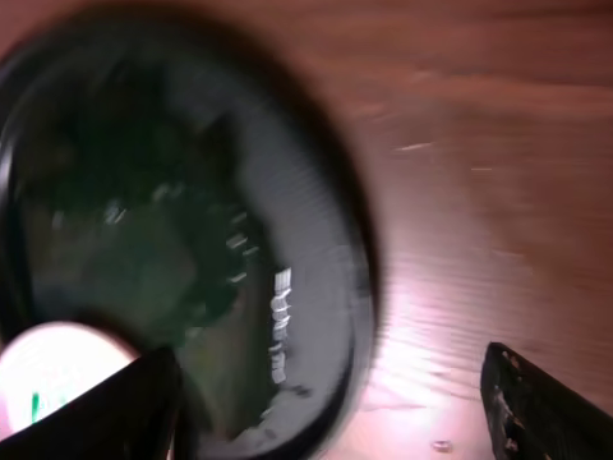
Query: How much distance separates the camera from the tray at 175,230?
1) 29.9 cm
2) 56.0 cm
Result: 1) 29.9 cm
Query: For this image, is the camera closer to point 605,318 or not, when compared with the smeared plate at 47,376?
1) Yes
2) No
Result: 1) Yes
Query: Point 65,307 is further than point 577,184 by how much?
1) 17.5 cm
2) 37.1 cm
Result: 1) 17.5 cm
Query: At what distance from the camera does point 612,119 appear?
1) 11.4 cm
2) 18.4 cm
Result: 2) 18.4 cm
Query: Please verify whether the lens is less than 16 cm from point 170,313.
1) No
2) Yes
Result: 1) No
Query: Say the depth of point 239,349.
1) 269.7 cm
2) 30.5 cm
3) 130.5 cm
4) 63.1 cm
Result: 2) 30.5 cm
